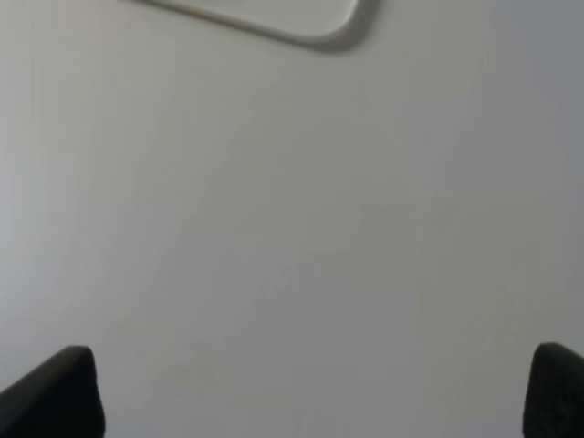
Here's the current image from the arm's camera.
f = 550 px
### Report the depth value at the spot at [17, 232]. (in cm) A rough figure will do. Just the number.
39

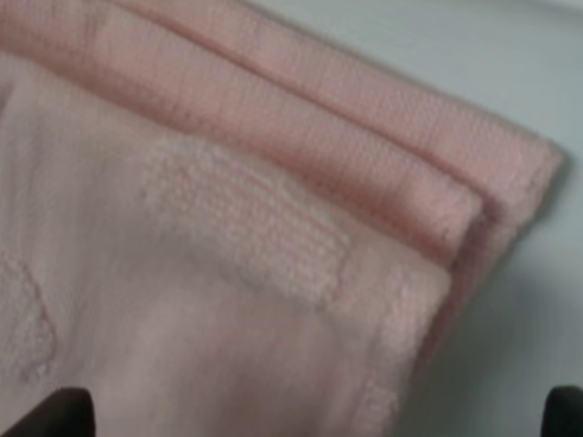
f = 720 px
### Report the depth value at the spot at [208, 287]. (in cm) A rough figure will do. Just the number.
13

